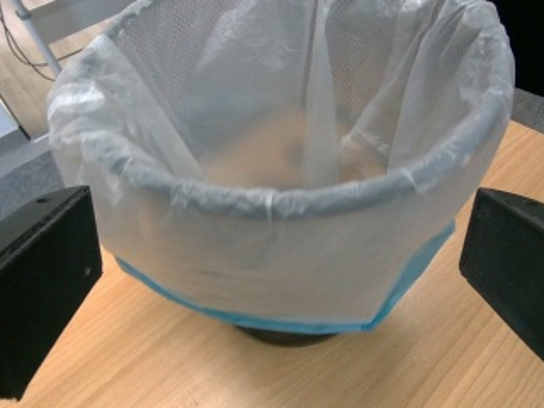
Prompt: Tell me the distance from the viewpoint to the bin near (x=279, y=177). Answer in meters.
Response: Depth: 0.401 m.

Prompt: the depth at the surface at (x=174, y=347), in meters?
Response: About 0.374 m from the camera.

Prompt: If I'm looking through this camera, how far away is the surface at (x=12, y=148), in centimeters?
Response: Approximately 148.9 cm.

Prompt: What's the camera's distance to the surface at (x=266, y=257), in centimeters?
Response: It's 16.0 cm away.

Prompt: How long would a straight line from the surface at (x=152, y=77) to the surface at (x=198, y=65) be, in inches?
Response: About 1.7 in.

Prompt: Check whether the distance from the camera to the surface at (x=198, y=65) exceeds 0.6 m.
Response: no

